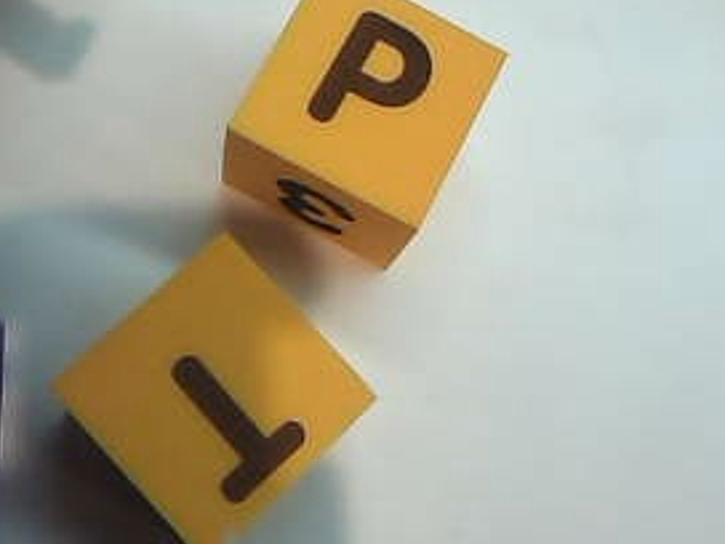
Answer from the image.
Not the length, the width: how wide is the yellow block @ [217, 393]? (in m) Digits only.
0.049
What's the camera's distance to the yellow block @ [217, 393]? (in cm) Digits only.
25.9
